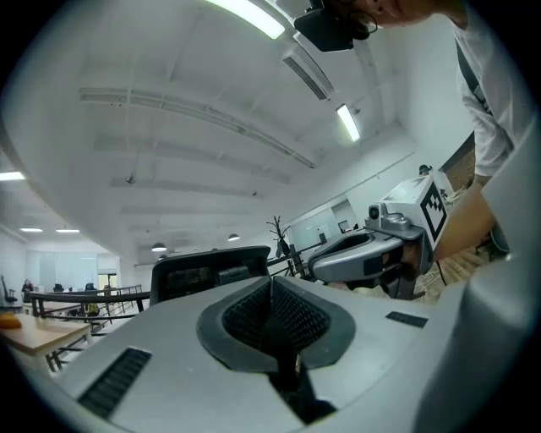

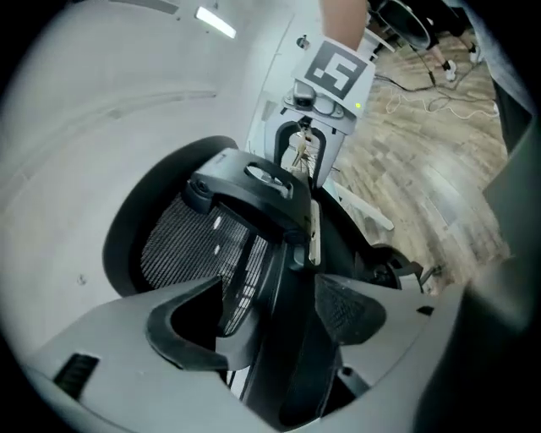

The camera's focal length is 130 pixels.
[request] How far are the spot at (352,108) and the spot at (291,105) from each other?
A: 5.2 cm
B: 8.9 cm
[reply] B
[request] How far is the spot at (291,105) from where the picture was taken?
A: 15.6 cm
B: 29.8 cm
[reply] A
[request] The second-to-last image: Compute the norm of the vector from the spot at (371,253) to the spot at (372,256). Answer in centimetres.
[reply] 0.3 cm.
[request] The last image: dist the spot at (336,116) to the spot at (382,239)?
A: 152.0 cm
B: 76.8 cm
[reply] A
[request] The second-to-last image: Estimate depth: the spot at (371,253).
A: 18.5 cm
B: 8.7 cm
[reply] B
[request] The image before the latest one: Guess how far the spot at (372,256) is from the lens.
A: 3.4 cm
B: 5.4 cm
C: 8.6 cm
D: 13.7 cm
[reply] C
